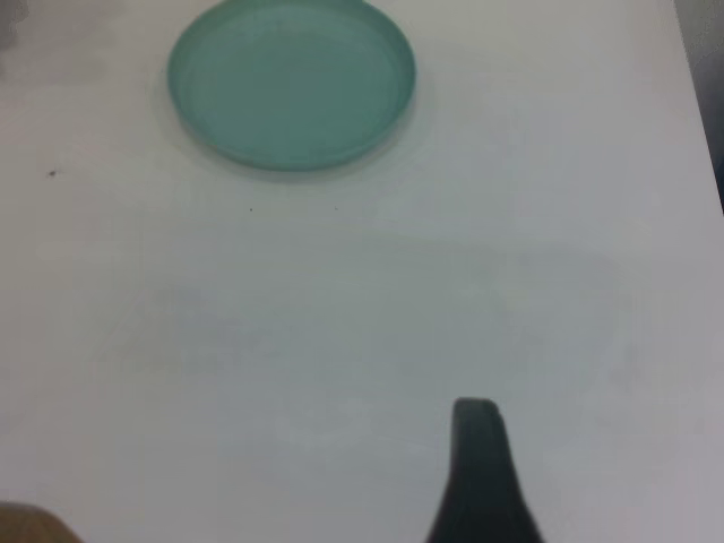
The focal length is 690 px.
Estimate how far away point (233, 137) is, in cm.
55.1
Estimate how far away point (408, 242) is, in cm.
50.7
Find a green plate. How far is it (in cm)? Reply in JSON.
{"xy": [285, 84], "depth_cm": 58.2}
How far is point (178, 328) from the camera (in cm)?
46.8
